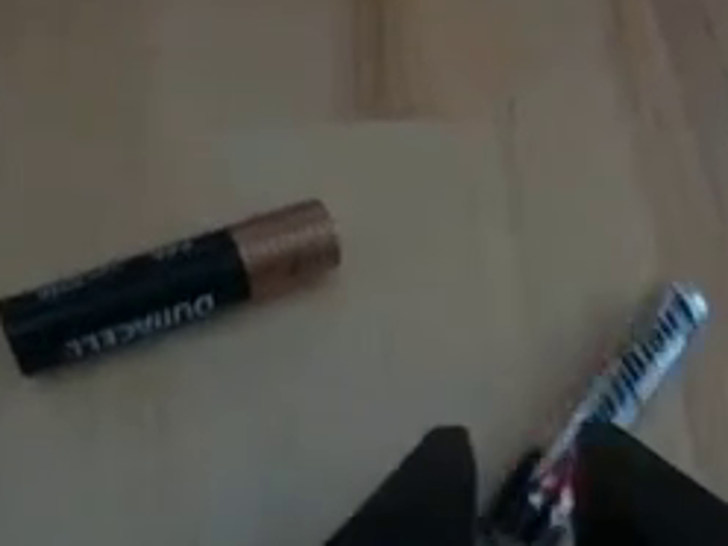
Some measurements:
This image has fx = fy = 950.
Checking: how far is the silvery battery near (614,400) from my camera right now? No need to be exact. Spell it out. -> thirteen centimetres
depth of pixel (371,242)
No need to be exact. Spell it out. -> fourteen centimetres
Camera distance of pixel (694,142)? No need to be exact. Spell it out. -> fifteen centimetres
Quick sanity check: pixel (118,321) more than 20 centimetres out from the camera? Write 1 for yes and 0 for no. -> 0
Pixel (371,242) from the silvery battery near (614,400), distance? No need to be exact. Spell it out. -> four centimetres
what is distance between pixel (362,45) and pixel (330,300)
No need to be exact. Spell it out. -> four centimetres
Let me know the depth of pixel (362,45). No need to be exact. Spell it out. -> fifteen centimetres
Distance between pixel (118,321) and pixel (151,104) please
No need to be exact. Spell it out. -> four centimetres
